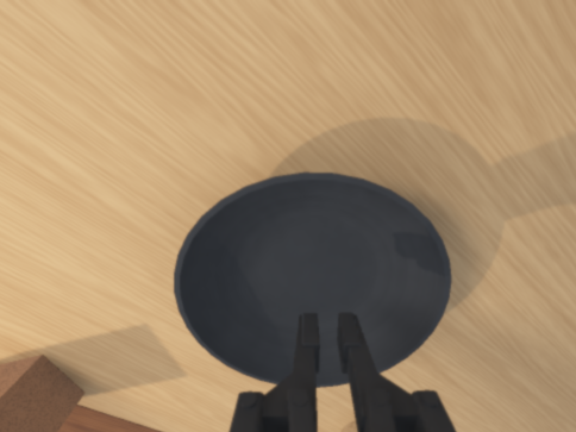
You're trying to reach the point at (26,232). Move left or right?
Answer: left
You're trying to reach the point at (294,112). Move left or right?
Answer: left
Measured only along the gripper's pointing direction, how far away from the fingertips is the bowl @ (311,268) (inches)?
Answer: ~1.9 inches
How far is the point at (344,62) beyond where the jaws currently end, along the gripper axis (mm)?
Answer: ~46 millimetres
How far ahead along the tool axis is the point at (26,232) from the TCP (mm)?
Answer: ~51 millimetres
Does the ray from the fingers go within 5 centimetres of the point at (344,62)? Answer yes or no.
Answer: no
